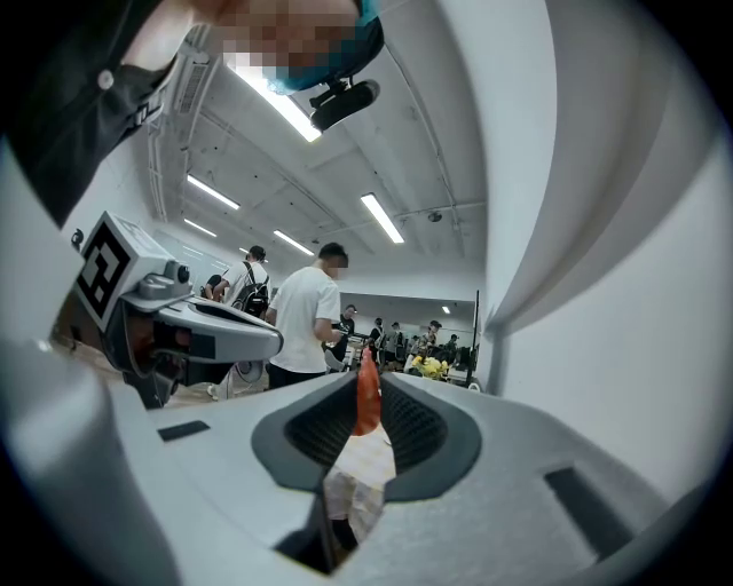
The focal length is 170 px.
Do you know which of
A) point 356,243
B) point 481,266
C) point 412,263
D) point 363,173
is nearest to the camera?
point 363,173

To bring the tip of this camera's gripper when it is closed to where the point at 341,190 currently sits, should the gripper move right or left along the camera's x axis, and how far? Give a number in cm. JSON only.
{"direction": "left", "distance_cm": 46.0}

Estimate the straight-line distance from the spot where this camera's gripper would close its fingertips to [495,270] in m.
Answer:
1.767

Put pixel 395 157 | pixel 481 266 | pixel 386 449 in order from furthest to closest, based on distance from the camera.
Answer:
pixel 481 266 → pixel 395 157 → pixel 386 449

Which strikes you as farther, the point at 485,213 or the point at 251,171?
the point at 251,171

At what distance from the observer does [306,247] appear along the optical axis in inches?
175.33

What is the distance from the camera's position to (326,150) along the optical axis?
2.066 m

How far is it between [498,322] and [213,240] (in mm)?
8321

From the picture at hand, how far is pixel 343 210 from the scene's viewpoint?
3.377m

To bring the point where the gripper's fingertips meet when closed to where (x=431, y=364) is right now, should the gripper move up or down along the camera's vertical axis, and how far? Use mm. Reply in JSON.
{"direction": "down", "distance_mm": 390}

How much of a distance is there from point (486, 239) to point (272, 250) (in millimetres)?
6929

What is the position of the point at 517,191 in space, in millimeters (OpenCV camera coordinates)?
(562, -371, 480)

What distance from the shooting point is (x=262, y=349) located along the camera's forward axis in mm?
130

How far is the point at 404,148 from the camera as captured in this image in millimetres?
1718

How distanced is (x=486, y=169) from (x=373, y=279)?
352.9cm

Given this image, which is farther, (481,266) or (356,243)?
(356,243)

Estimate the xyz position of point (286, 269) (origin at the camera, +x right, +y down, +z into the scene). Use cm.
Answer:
(-298.4, -75.2, 601.9)

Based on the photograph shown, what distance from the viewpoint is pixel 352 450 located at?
43.5cm

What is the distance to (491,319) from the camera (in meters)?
1.479

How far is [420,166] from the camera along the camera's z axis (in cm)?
190.7

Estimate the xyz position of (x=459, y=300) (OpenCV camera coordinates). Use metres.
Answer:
(1.847, 0.212, 3.247)

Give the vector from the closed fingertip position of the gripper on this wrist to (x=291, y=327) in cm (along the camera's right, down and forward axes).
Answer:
(-43.4, 16.7, 83.4)

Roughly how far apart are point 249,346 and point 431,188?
274.0 cm

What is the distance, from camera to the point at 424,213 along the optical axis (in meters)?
2.406

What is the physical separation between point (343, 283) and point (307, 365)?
4279 millimetres

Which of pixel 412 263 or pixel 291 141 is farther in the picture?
pixel 412 263

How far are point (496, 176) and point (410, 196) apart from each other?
172.1cm
